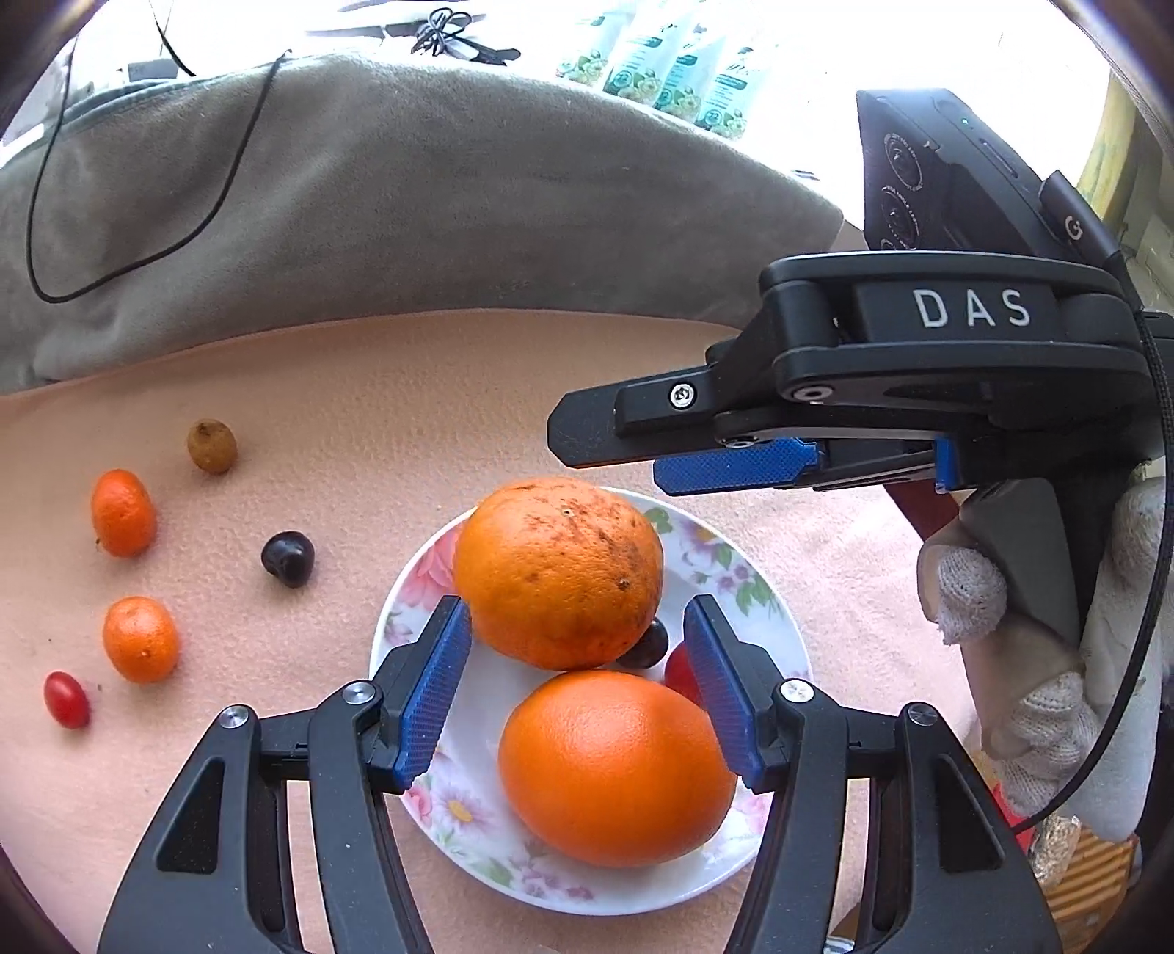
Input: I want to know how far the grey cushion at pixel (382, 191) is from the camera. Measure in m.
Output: I'd estimate 0.193 metres.
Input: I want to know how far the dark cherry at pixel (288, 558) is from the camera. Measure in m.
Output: I'd estimate 0.157 metres.
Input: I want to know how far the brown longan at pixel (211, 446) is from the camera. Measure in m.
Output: I'd estimate 0.168 metres.
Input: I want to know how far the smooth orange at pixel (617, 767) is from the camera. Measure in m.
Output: I'd estimate 0.101 metres.
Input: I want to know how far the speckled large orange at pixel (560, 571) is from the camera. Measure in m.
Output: I'd estimate 0.131 metres.
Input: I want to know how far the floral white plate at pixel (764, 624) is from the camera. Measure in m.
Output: I'd estimate 0.191 metres.
